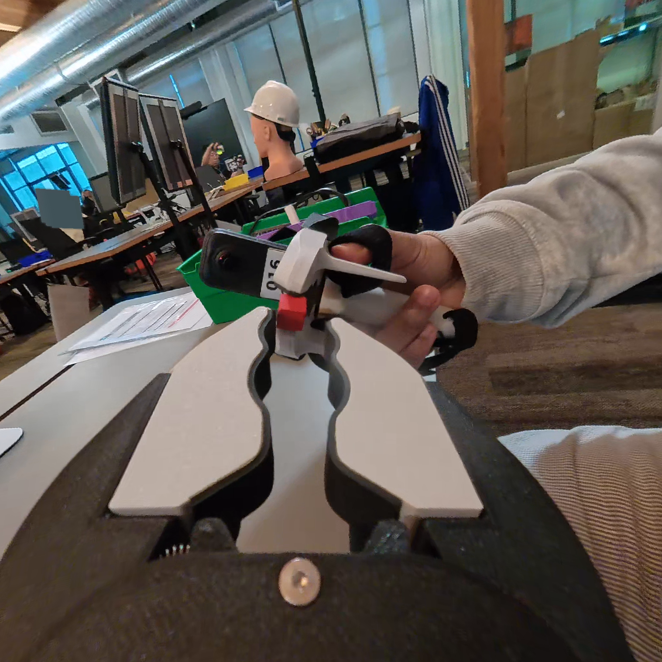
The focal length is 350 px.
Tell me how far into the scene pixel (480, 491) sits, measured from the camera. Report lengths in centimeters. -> 6.7 centimeters
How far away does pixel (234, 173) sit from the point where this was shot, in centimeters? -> 479.0 centimeters
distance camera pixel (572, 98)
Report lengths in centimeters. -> 361.5 centimeters
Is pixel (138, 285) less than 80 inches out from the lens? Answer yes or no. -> no
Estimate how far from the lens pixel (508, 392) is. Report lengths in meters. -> 1.239 meters
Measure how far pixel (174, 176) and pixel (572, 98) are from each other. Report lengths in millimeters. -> 4013 millimeters
